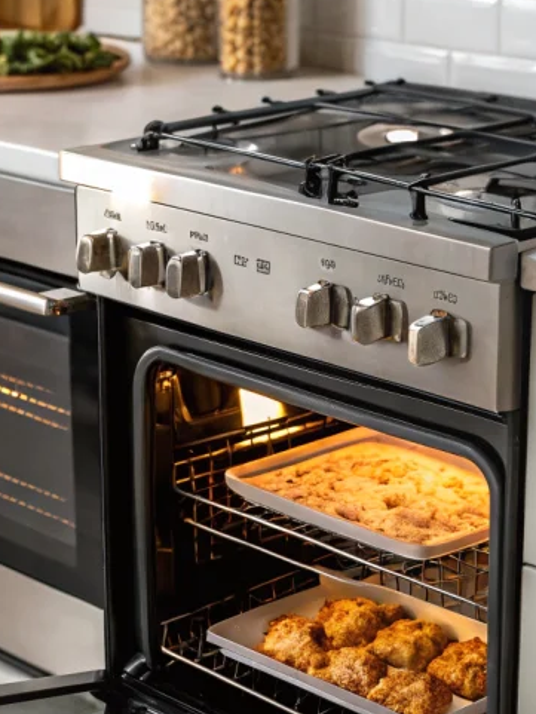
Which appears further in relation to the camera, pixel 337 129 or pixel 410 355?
pixel 337 129

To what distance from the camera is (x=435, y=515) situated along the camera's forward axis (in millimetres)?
1915

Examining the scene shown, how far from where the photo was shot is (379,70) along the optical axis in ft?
9.01

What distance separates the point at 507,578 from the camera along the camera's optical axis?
1.70m

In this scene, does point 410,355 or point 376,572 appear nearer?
point 410,355

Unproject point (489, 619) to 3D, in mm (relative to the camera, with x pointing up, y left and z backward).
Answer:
(-277, -234, -1728)

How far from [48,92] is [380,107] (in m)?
0.59

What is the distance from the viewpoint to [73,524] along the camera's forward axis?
7.52ft

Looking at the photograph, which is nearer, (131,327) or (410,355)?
(410,355)

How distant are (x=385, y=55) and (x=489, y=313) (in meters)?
1.19

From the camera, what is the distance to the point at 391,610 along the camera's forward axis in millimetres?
2079

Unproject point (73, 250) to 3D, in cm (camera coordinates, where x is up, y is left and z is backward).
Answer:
(14, 25, -216)

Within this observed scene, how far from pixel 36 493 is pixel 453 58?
942 mm

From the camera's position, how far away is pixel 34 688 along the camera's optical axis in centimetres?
195

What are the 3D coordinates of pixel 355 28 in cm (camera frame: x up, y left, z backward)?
(54, -15, -277)

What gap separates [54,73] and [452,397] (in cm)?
126

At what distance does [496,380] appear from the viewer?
1.63 m

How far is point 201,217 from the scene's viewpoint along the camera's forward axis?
1907 mm

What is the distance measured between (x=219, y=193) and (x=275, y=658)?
1.90ft

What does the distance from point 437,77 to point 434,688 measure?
1.13m

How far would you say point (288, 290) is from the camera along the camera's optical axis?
1820 mm
